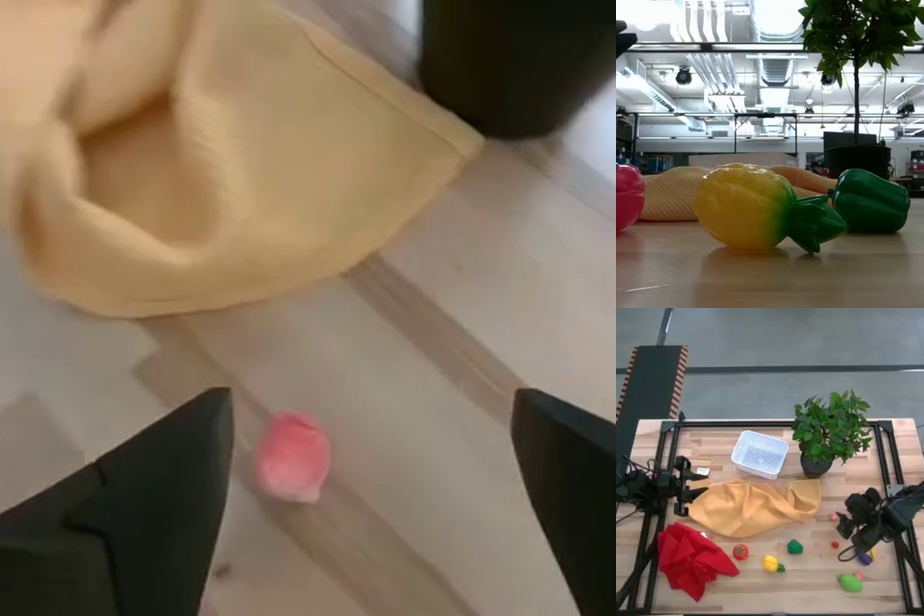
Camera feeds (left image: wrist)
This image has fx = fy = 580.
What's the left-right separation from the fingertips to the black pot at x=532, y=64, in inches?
2.4 inches to the right, more or less.

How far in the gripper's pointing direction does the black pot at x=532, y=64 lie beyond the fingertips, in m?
Roughly 0.128 meters ahead of the tips.

